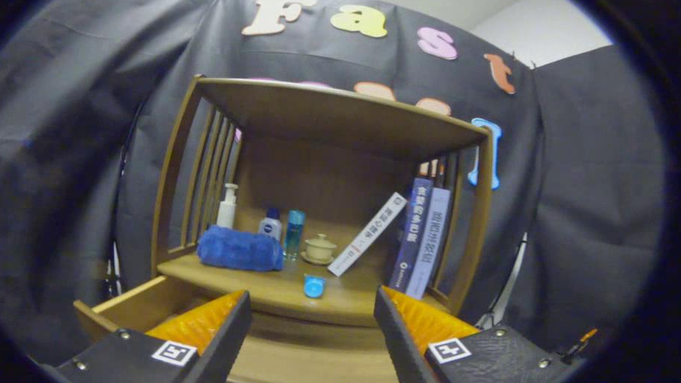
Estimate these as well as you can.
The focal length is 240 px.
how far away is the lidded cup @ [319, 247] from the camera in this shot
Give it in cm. Roughly 55.7 cm.
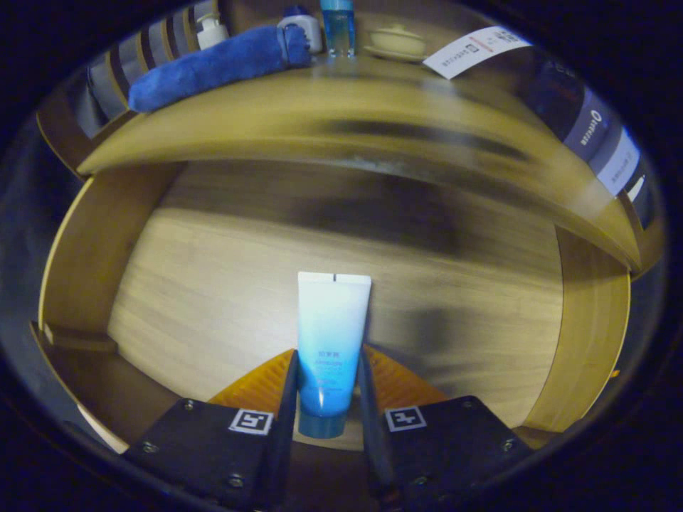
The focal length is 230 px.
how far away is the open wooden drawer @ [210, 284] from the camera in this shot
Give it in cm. Roughly 18.0 cm.
